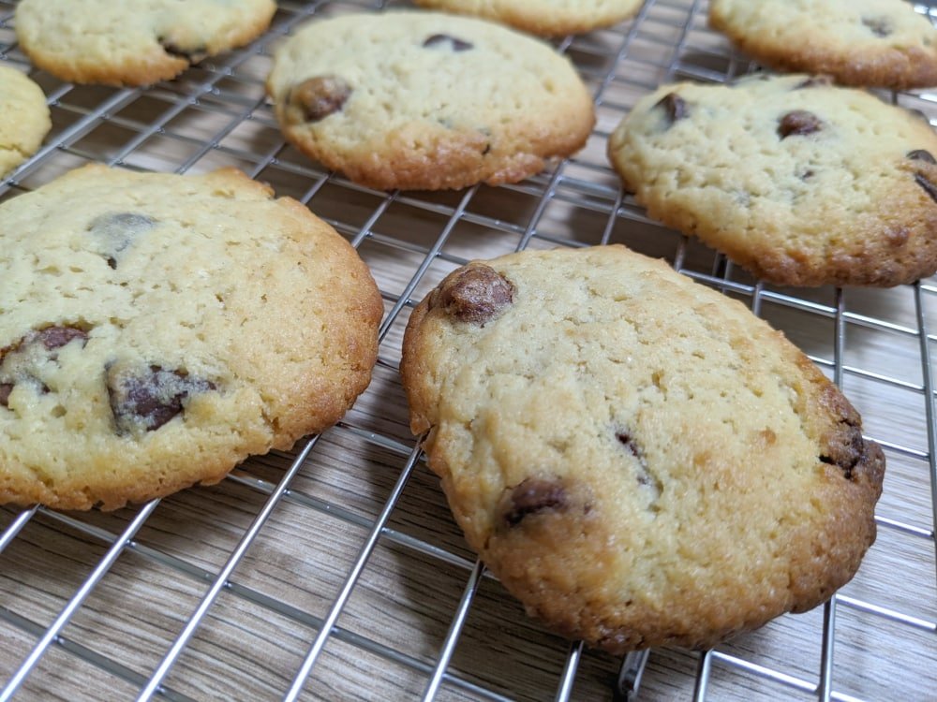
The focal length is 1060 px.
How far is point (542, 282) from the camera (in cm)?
16.8
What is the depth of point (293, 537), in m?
0.157
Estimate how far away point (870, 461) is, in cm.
15.2
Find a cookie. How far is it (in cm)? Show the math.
Pixel: (637, 448)
Edge pixels: (412, 317), (851, 572)
Size in the image = √((851 − 412)² + (572 − 317)²) = 508 px
Actual size ≈ 7.0 cm
Distance from the camera = focal length × actual size / size in the image = 1060 × 7.0 / 508 = 14.6 cm
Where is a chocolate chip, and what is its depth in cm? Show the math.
Pixel: (148, 395)
Edge pixels: (110, 400), (214, 386)
Size in the image = √((214 − 110)² + (400 − 386)²) = 105 px
Actual size ≈ 1.5 cm
Distance from the camera = focal length × actual size / size in the image = 1060 × 1.5 / 105 = 15.1 cm
